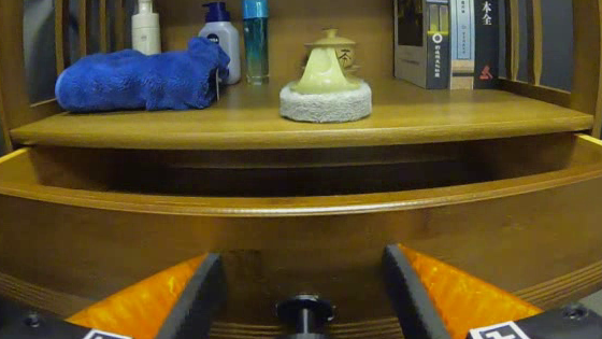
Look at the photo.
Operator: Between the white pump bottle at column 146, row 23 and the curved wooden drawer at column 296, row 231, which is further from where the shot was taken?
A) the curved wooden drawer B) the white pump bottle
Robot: B)
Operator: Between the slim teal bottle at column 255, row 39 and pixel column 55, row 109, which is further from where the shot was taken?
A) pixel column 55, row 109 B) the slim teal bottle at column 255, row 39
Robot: B)
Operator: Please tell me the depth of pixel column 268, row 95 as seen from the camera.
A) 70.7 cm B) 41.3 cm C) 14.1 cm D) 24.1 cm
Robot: B)
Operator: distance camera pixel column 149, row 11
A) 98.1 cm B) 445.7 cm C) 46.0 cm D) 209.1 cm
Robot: C)
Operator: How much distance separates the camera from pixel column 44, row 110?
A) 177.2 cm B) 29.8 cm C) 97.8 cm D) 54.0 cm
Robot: B)
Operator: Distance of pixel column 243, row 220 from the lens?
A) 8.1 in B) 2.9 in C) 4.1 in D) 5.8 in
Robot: D)
